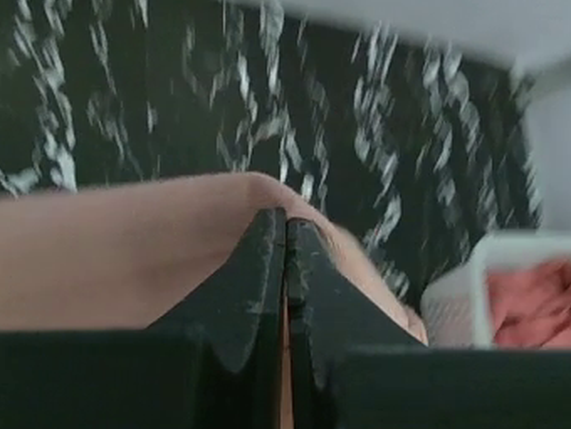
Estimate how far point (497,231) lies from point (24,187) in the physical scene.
515 millimeters.
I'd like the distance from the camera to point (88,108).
502 millimeters.
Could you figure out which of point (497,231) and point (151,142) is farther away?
Point (497,231).
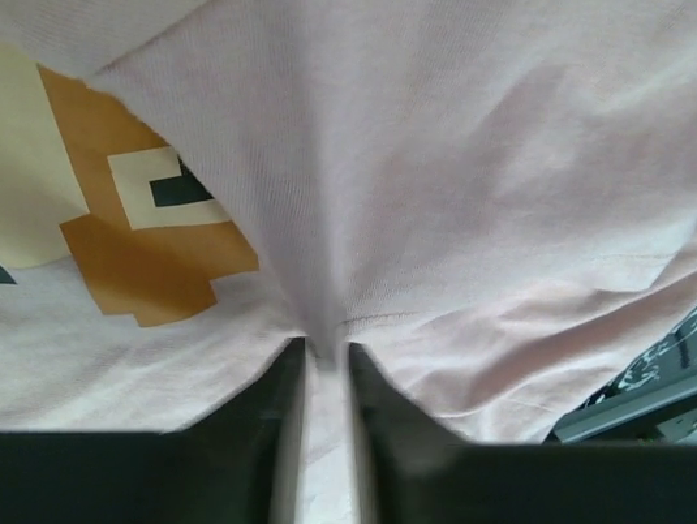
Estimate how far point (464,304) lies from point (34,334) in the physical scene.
118 millimeters.
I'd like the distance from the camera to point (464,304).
156 millimeters.
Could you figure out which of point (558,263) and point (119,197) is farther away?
Point (558,263).
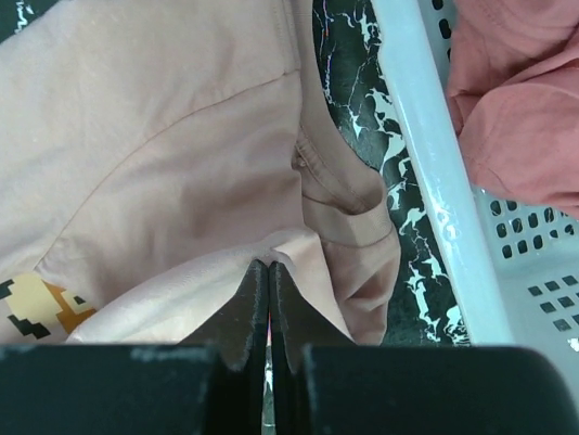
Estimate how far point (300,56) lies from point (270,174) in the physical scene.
70 millimeters.
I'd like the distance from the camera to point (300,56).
245 millimeters.
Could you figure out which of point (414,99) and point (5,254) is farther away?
Point (5,254).
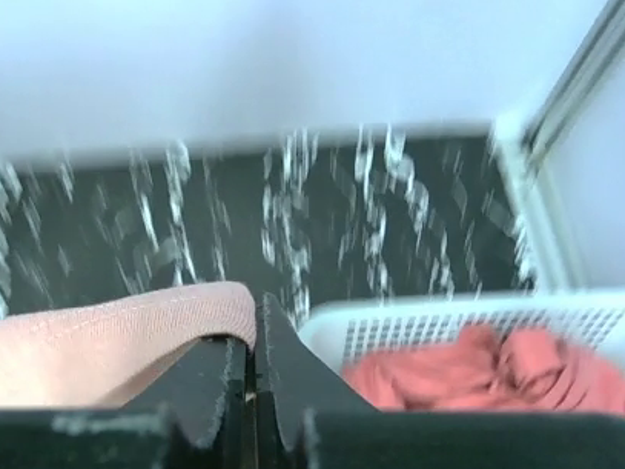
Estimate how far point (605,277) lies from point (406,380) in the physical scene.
270 millimeters.
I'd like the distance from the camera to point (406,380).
552 millimeters.
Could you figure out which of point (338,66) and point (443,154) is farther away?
Point (443,154).
